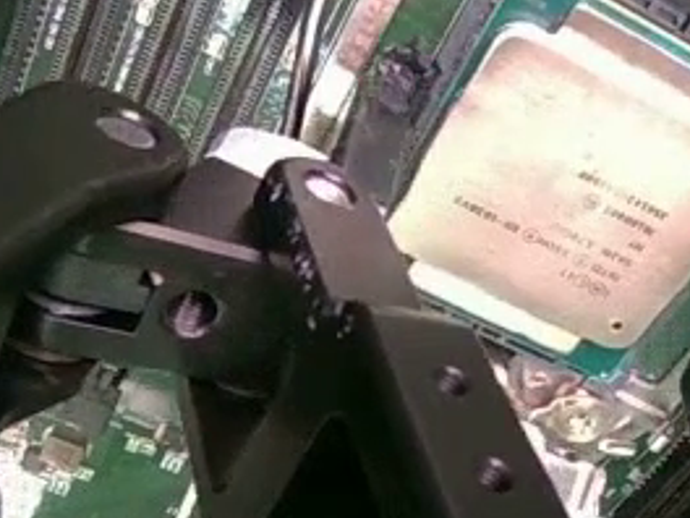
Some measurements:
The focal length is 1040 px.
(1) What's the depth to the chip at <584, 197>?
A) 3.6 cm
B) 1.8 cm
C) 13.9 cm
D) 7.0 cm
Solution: C) 13.9 cm
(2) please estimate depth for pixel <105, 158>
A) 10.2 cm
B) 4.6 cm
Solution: A) 10.2 cm
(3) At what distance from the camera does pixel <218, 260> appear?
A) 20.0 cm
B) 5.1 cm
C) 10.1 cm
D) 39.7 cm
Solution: C) 10.1 cm
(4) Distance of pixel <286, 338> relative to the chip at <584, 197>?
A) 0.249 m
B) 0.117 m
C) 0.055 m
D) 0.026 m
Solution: C) 0.055 m
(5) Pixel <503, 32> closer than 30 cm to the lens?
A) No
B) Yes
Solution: B) Yes
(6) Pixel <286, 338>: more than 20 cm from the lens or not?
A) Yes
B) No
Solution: B) No
